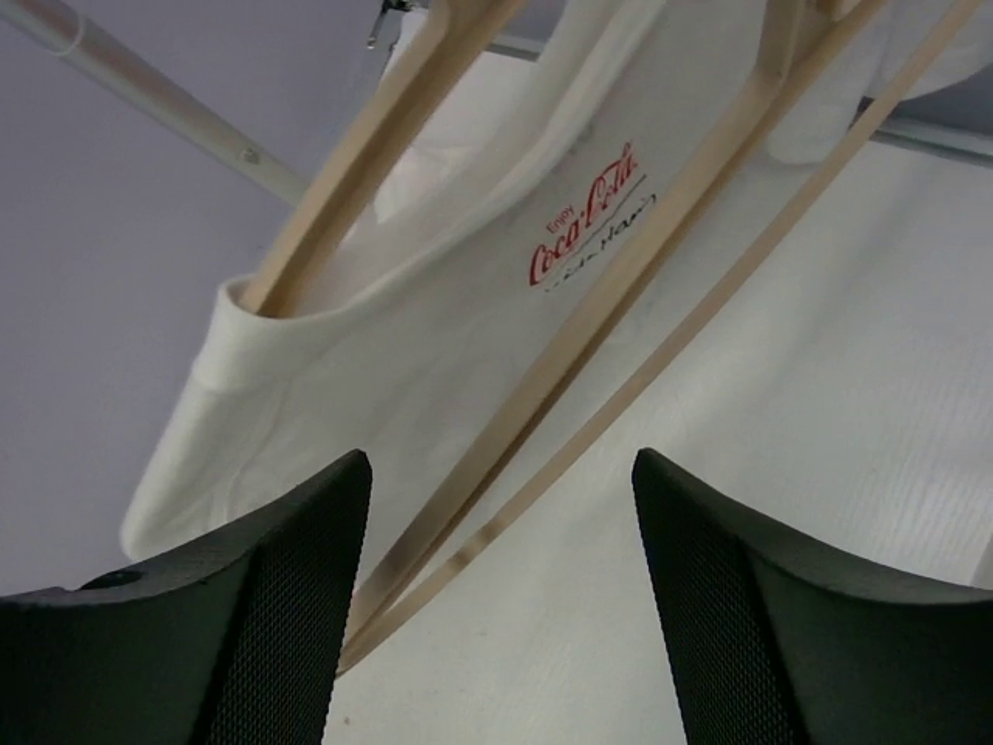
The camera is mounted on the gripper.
[request] What is the lateral distance, with direction, from the gripper tips to the red logo at pixel (584, 218)?
[reply] right by 3.2 centimetres
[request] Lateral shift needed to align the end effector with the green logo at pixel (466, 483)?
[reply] I can't see the green logo here.
